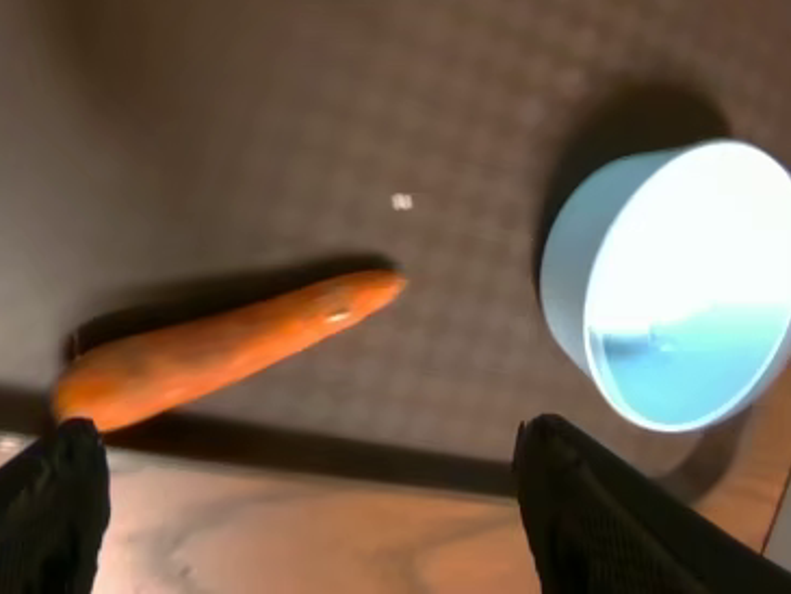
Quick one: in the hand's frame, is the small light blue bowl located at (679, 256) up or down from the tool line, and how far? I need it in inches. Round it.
4 in down
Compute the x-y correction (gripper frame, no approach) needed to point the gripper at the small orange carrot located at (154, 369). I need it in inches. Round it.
2 in left; 3 in down
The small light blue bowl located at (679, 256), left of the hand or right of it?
right
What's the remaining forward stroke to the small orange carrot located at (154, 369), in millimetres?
112 mm
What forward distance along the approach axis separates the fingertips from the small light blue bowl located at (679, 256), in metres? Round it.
0.21 m
